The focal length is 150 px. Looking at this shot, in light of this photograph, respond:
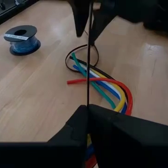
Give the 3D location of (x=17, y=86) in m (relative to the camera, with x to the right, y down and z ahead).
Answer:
(-0.107, 0.004, 0.237)

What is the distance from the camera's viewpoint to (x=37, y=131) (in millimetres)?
182

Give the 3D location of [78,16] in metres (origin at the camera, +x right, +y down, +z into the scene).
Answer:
(-0.010, -0.120, 0.269)

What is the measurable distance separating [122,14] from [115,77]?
0.299ft

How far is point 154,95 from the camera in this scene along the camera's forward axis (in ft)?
0.715

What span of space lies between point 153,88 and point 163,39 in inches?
5.97

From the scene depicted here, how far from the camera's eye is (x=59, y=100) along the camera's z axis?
0.215m

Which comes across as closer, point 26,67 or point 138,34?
point 26,67

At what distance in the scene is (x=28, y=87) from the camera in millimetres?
235

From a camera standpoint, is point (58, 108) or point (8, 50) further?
point (8, 50)

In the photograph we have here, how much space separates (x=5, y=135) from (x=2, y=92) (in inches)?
3.06

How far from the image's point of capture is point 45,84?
0.783ft

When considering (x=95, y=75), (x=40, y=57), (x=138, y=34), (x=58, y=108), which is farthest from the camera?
(x=138, y=34)

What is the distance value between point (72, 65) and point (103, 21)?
0.293 ft

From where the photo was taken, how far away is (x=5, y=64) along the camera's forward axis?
0.280m

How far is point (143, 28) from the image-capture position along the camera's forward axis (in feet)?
1.180

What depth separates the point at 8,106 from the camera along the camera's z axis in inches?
8.24
